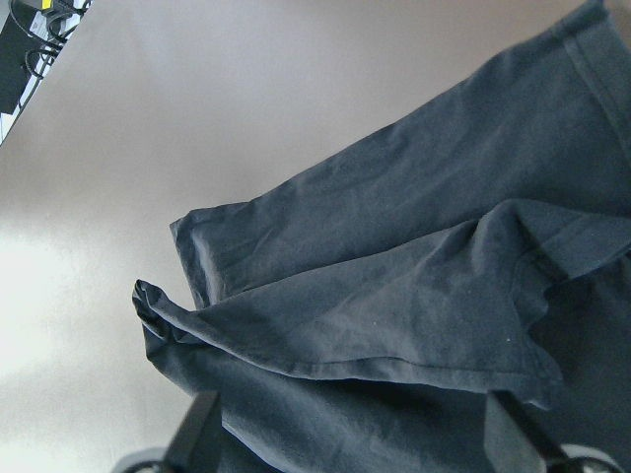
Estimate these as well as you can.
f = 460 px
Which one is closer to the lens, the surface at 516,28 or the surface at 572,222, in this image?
surface at 572,222
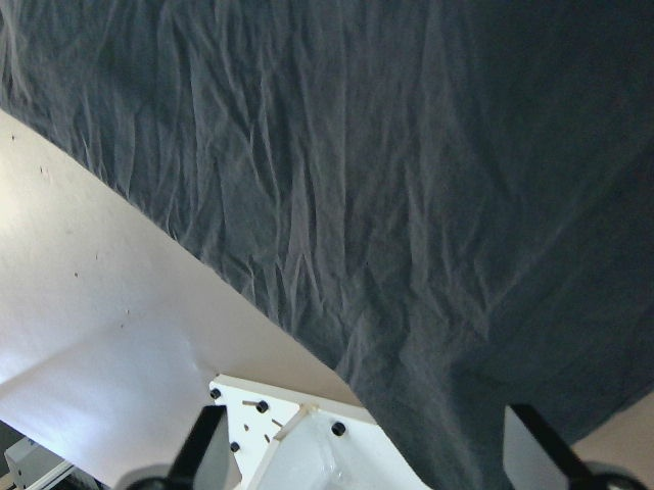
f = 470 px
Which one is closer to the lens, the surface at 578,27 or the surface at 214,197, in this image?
surface at 578,27
